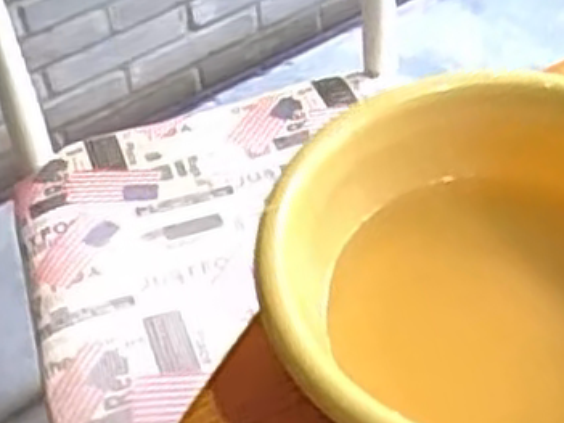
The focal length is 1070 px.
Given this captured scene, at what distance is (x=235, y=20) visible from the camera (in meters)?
1.83

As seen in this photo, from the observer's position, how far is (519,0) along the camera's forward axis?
206.8cm

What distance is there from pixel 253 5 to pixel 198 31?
0.370ft

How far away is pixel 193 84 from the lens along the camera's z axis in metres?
1.84

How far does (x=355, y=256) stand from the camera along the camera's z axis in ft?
2.04

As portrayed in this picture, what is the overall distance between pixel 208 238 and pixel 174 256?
0.04m

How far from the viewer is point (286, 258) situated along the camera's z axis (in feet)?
1.73

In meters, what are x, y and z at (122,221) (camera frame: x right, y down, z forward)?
(-0.161, 0.010, 1.113)

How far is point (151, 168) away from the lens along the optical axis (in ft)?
3.85

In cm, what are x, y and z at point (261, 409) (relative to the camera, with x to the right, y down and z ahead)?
(-1.1, 10.5, 56.9)

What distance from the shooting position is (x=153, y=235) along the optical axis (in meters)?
1.10

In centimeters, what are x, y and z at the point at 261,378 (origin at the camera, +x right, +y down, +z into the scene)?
(-1.1, 9.0, 58.0)

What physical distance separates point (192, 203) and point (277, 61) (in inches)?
33.15

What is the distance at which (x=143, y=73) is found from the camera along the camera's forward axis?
1765 mm

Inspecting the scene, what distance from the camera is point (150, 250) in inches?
42.53
